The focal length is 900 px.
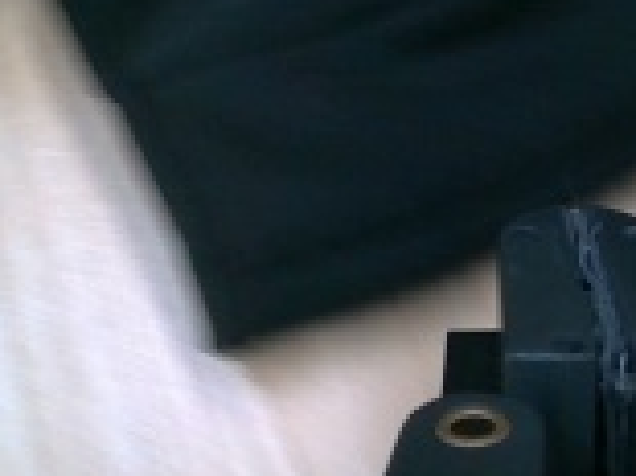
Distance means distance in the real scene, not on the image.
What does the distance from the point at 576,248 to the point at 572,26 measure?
0.207 ft

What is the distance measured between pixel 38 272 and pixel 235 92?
0.133 ft

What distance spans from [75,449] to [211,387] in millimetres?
20

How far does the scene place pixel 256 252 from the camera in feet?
0.447

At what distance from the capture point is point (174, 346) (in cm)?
13.5

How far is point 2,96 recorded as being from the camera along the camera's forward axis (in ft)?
0.529

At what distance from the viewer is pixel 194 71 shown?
5.59 inches

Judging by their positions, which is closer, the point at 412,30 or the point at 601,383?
the point at 601,383

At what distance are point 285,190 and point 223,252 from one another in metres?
0.018

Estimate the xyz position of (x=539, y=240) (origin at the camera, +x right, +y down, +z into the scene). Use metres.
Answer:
(0.023, 0.000, 0.092)

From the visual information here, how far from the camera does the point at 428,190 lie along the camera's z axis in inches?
4.67

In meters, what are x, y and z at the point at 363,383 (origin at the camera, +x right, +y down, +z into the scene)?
(0.007, 0.020, 0.126)

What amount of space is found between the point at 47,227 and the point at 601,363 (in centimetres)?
10.1

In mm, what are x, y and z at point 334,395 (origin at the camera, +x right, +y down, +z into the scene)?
(3, 22, 126)

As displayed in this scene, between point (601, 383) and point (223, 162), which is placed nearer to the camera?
point (601, 383)

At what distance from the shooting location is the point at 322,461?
0.123 m

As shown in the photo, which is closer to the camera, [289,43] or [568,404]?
[568,404]

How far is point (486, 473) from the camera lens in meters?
0.062

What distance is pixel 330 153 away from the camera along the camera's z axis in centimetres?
12.6

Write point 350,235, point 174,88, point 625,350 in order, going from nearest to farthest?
1. point 625,350
2. point 350,235
3. point 174,88

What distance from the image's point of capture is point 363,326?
0.129 meters

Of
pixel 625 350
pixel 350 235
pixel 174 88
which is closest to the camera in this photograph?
pixel 625 350

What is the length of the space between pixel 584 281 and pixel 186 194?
7.6cm
